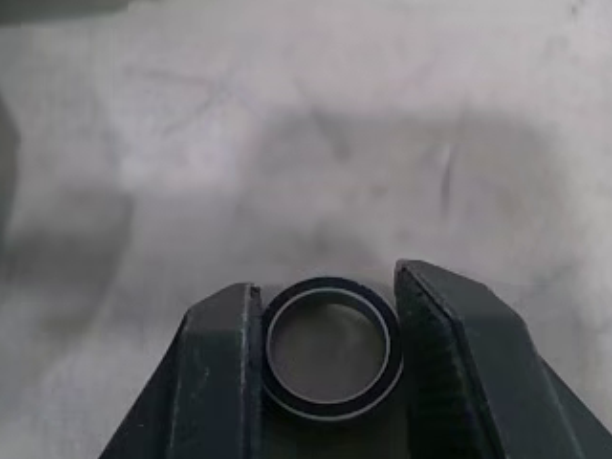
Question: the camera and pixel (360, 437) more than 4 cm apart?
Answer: Yes

